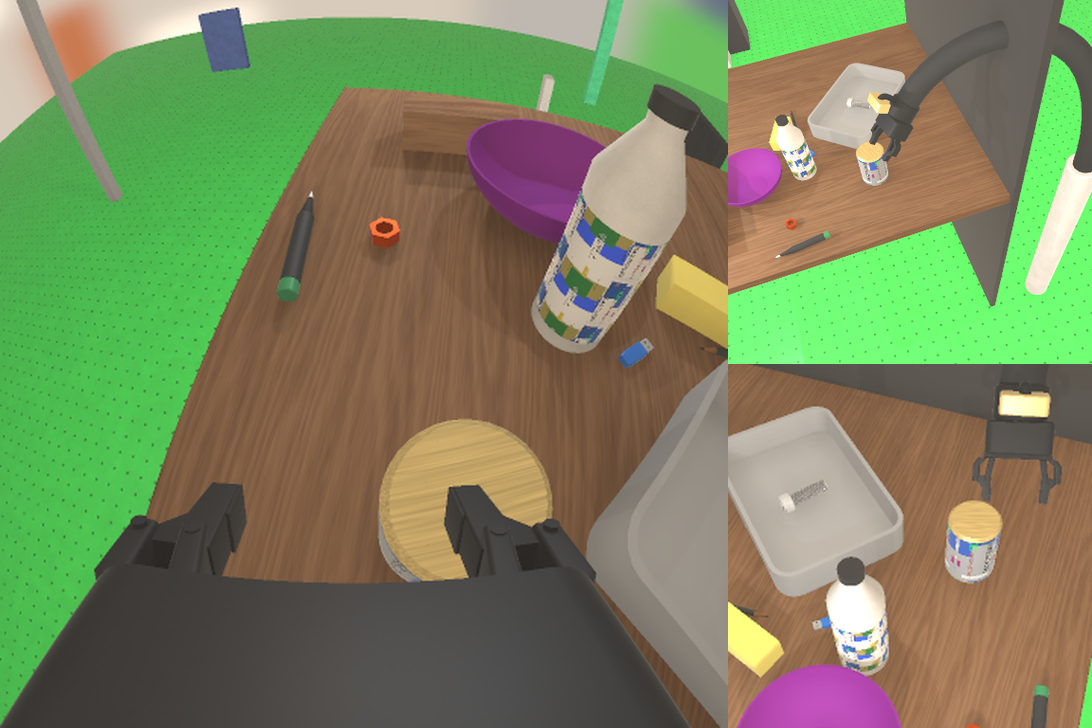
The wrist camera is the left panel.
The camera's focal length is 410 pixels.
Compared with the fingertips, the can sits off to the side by 3.4cm to the right.
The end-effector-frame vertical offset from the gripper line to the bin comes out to 12.6cm down.
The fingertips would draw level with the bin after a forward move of 5.5cm.
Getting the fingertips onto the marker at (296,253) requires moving 4.4cm to the left, 8.5cm up and 25.7cm forward.
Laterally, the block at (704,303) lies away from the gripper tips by 33.2cm to the right.
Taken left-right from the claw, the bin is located 29.5cm to the right.
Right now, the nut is 31.4cm from the gripper tips.
